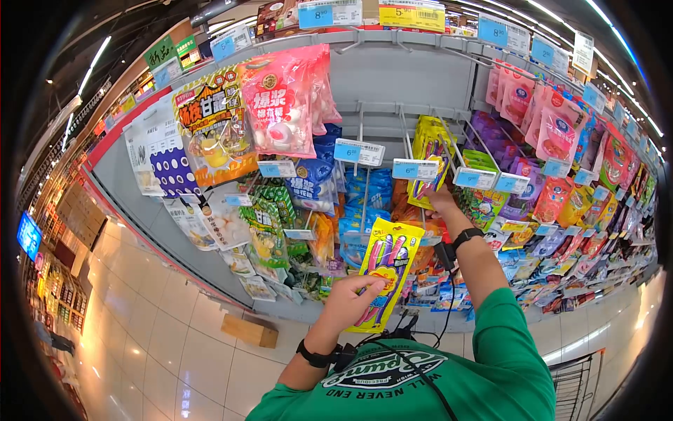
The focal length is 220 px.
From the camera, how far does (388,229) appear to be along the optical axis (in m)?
0.368

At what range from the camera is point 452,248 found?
43.8 cm

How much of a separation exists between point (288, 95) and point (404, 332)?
0.704 metres

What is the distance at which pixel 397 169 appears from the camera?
0.366 m

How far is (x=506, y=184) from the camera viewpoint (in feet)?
1.084

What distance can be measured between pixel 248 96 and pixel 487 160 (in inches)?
22.82

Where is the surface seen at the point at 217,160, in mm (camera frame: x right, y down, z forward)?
(-287, -131, 416)

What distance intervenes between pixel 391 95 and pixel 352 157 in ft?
1.350

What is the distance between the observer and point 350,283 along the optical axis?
13.94 inches

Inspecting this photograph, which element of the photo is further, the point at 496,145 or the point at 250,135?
the point at 496,145

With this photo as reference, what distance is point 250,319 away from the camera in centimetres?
149.7

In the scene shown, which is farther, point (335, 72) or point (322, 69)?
point (335, 72)

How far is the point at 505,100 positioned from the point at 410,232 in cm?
46.5

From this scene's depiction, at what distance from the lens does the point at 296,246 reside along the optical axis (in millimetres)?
699

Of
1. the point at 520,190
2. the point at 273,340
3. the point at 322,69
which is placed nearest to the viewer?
the point at 520,190

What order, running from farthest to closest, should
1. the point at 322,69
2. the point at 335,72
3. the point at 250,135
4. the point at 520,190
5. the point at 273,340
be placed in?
1. the point at 273,340
2. the point at 335,72
3. the point at 250,135
4. the point at 322,69
5. the point at 520,190

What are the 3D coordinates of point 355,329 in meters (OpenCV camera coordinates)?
(0.023, 0.232, 0.405)

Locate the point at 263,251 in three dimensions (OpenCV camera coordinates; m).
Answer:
(-0.262, 0.109, 0.665)

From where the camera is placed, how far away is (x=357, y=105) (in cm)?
63.1

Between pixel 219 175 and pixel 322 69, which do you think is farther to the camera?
pixel 219 175

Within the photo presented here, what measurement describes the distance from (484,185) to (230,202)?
595mm

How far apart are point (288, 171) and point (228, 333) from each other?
1.550 metres

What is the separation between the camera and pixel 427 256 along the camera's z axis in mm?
693
